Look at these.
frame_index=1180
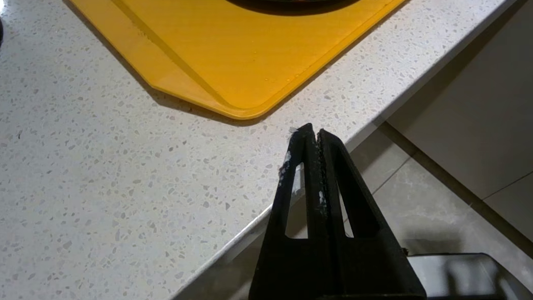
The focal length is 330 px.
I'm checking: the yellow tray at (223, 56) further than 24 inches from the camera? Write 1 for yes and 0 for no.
0
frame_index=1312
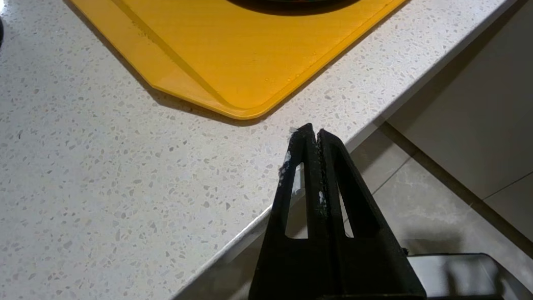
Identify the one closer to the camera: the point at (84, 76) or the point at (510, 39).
the point at (84, 76)
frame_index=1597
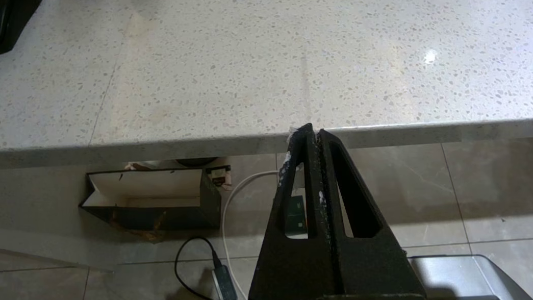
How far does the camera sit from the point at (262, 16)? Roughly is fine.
about 13 inches
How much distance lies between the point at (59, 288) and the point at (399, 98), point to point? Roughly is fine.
about 47 inches
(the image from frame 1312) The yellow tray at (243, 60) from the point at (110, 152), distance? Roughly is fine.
about 5 inches
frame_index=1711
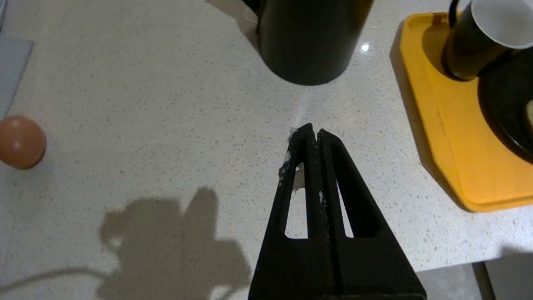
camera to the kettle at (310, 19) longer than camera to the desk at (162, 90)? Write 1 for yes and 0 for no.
0
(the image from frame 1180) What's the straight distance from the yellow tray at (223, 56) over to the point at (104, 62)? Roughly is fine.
about 4 inches
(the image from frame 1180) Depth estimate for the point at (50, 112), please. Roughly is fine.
about 11 inches
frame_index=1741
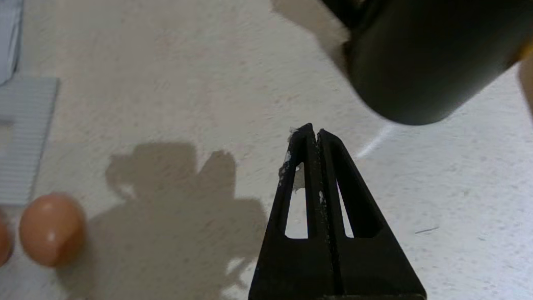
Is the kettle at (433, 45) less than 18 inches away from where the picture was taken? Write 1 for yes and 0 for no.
1
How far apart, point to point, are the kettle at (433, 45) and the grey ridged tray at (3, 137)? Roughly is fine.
about 15 inches
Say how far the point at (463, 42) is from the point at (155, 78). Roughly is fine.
about 11 inches
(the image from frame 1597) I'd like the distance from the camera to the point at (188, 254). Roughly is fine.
about 42 inches
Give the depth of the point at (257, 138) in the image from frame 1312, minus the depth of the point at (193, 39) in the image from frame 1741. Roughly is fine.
-4 inches
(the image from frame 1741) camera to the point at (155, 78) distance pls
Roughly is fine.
about 13 inches
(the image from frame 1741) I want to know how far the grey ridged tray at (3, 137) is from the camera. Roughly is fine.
about 13 inches
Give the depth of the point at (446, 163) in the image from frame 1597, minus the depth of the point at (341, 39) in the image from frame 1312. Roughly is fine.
33 inches
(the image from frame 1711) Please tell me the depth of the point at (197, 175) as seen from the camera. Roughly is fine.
about 16 inches
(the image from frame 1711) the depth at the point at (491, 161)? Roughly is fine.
about 17 inches
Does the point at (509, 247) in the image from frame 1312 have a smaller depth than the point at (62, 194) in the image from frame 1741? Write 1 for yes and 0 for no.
0
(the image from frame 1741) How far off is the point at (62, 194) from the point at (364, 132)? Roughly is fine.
about 11 inches
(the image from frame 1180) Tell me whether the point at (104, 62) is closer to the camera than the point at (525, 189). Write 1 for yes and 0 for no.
1
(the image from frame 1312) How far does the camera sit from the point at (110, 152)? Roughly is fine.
about 10 inches
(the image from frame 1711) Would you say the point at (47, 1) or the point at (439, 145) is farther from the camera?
the point at (47, 1)
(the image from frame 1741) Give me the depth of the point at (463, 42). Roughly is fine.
about 8 inches
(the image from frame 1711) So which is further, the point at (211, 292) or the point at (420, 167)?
the point at (420, 167)
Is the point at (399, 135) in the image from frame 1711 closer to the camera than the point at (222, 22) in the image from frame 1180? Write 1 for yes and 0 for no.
0
